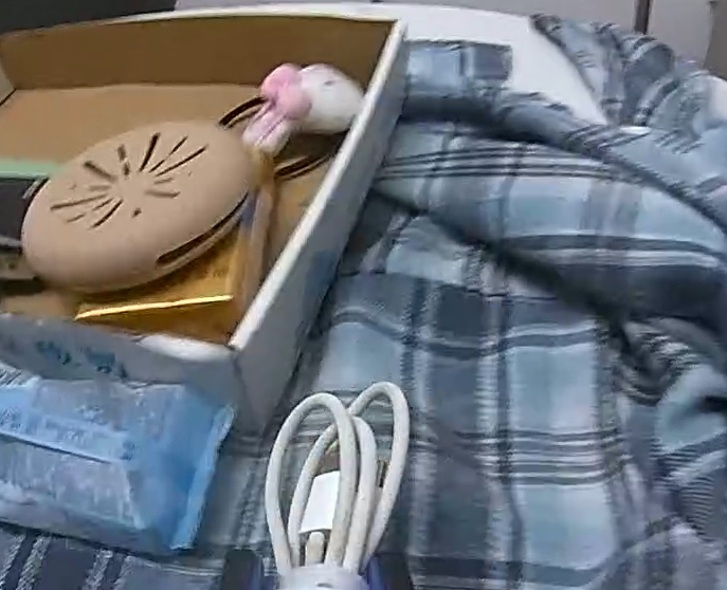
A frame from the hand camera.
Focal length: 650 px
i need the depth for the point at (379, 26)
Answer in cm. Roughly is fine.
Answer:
about 26 cm
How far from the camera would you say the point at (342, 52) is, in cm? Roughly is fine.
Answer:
about 28 cm
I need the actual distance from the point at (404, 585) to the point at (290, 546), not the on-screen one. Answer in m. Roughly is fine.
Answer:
about 0.03 m
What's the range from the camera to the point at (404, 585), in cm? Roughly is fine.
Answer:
about 10 cm
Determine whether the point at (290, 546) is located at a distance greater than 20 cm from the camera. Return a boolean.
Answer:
false
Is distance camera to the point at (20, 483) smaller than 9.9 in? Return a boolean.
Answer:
true
